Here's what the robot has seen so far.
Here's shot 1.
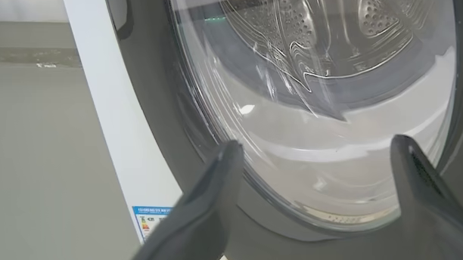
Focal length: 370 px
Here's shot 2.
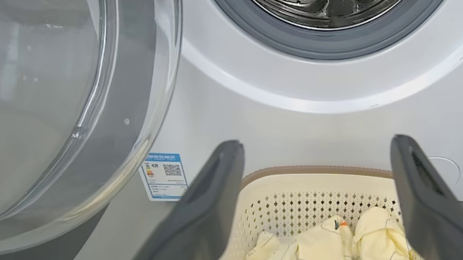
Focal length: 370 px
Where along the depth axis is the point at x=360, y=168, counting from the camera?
The point at x=360, y=168 sits about 52.1 cm away.
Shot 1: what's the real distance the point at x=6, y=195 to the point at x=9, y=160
I get 12.6 cm.
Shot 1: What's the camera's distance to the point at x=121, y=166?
It's roughly 56.0 cm from the lens.
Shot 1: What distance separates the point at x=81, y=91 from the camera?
Its depth is about 121.5 cm.
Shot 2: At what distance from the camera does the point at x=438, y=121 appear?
Somewhere near 48.7 cm.
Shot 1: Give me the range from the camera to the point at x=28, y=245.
It's about 74.2 cm away.
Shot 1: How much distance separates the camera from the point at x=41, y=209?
Around 81.7 cm.
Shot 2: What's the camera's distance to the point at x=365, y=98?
49.6 cm from the camera.
